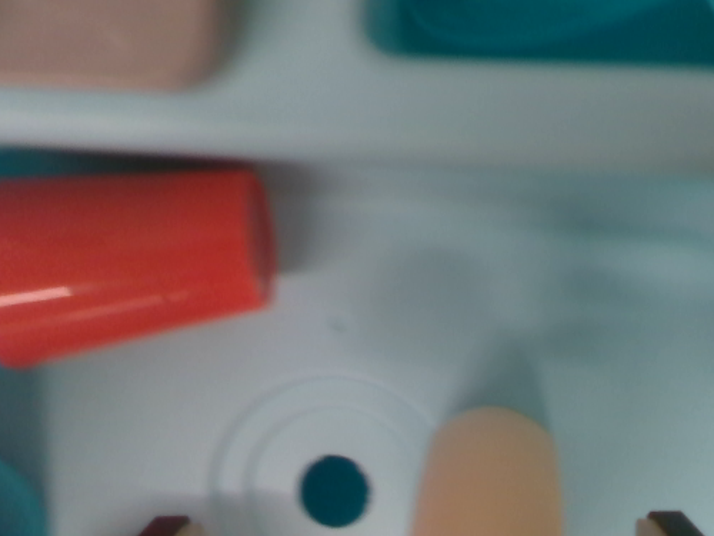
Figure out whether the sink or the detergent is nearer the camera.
detergent
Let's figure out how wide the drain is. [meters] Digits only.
0.017
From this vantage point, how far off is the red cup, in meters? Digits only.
0.172
